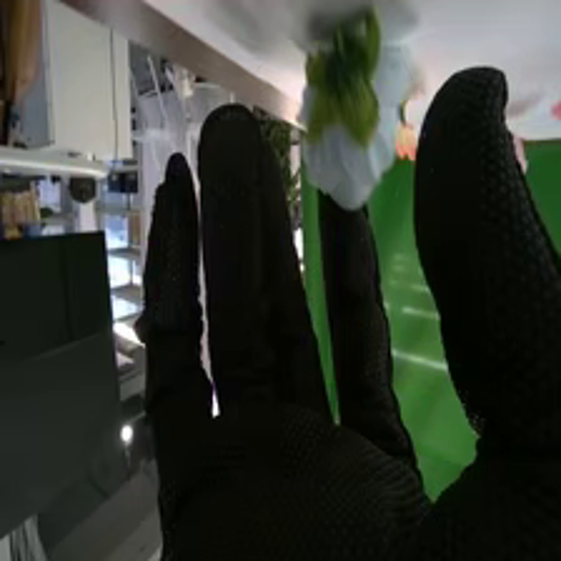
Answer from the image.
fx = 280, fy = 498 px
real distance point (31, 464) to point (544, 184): 1.563 m.
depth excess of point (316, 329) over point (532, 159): 0.444 m.
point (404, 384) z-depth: 1.236 m.
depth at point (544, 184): 0.956 m.
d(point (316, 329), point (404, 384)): 0.421 m.
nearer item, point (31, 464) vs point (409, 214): Point (31, 464).
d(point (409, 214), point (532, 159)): 0.401 m.
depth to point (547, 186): 0.954 m.
